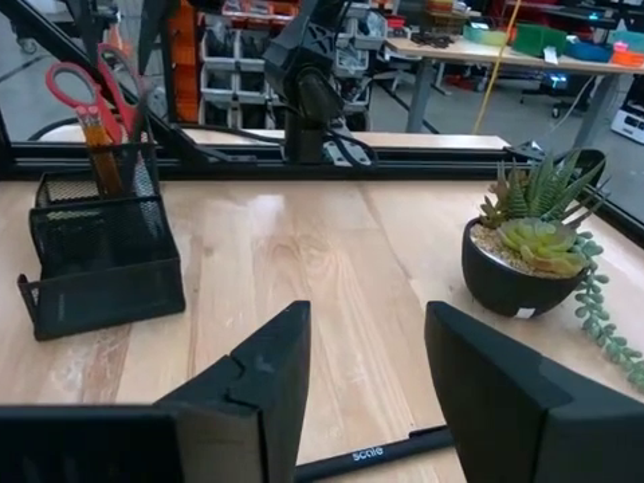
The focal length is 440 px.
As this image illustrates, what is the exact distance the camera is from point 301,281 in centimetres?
39.0

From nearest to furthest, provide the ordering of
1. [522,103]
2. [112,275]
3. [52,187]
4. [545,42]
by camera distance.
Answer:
[112,275], [52,187], [545,42], [522,103]

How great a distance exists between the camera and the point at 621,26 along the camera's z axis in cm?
350.2

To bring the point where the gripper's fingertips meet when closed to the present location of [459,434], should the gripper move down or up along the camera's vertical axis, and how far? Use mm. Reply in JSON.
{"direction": "down", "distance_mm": 19}

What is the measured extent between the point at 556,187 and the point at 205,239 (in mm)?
320

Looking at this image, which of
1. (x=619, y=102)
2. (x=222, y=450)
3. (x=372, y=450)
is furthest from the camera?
(x=619, y=102)

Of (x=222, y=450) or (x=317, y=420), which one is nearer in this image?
(x=222, y=450)

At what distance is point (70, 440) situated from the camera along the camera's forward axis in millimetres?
35

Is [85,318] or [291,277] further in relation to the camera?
[291,277]

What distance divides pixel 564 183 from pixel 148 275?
1.112 ft

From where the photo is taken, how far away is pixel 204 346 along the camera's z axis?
31.5cm

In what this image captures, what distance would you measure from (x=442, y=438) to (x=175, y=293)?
0.21 metres

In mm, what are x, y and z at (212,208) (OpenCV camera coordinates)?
(-120, -36, 479)

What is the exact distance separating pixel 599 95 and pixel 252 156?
9.290 feet

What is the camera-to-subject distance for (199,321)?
33.7cm

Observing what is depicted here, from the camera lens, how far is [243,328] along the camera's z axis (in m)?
0.33

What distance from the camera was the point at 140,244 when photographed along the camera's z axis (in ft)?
1.30

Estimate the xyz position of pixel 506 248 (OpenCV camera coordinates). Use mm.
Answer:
(146, 6, 343)

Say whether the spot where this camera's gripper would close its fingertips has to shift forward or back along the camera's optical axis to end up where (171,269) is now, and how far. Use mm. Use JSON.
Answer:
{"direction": "forward", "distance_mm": 210}

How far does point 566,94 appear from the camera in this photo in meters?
4.23

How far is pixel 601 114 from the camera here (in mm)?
2657

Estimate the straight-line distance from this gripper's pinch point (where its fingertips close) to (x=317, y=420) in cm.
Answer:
19.0

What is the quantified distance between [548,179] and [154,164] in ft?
1.10

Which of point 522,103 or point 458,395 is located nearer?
point 458,395

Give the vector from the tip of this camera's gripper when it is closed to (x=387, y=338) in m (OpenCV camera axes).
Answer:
(0.039, 0.057, 0.229)

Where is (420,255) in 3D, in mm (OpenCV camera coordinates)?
(100, 14, 440)

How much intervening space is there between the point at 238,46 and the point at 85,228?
1732 mm
